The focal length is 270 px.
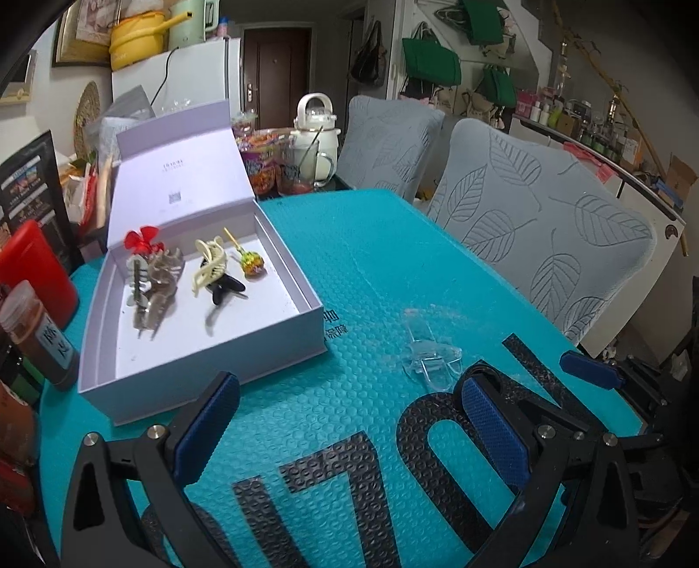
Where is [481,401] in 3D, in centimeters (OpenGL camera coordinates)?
(5.2, -4.1, -8.9)

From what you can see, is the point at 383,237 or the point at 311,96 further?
the point at 311,96

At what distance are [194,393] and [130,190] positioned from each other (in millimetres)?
335

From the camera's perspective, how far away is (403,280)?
315 millimetres

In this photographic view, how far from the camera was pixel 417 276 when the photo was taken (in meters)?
0.322

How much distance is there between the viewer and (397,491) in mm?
152

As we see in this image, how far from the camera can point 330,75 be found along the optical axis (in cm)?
246.5

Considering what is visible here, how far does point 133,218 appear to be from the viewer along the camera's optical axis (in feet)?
0.886

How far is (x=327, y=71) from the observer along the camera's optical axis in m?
2.466

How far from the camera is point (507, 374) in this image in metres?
0.226

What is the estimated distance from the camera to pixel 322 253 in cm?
34.5

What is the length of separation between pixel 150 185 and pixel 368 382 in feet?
1.321

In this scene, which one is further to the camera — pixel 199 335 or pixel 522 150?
pixel 522 150

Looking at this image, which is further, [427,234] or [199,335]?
[427,234]

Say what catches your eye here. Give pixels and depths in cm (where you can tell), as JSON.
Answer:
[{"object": "small colourful pin", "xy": [254, 264], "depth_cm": 28.8}, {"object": "red bow", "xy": [142, 240], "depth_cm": 23.5}, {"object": "clear plastic clip", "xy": [430, 356]}, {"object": "white kettle", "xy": [316, 136], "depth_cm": 44.1}, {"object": "red canister", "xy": [30, 271]}, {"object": "black clip", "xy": [224, 288], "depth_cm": 27.6}]

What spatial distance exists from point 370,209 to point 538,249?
300 millimetres

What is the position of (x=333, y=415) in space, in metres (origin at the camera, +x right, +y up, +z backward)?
(-0.011, -0.093, -0.195)

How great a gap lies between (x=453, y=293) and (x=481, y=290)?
0.041 meters
